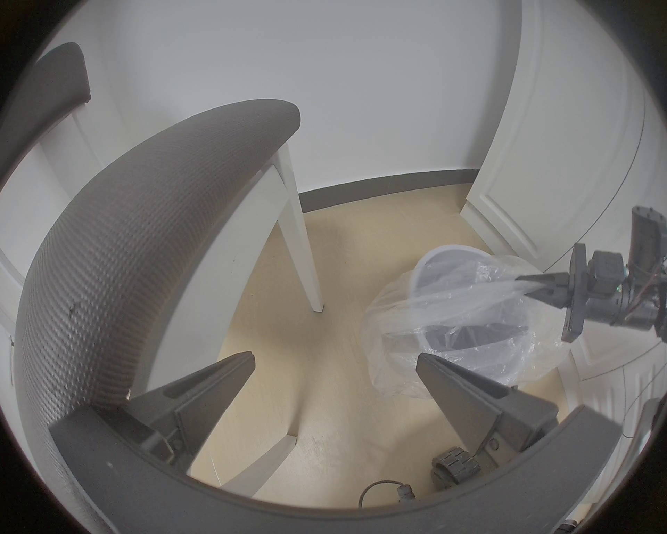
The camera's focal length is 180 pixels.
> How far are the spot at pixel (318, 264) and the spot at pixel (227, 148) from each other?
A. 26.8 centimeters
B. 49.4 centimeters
B
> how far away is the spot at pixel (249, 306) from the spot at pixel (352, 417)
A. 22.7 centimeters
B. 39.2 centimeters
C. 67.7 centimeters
B
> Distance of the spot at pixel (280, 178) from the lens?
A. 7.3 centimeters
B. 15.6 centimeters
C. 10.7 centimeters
B
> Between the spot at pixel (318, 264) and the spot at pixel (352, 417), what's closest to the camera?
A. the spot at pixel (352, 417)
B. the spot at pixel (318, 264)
A
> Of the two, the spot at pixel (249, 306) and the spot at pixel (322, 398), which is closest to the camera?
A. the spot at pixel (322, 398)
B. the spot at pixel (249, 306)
A
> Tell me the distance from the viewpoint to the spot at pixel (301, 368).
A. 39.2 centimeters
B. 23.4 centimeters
A
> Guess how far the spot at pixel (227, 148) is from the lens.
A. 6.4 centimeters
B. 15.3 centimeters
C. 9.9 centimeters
A
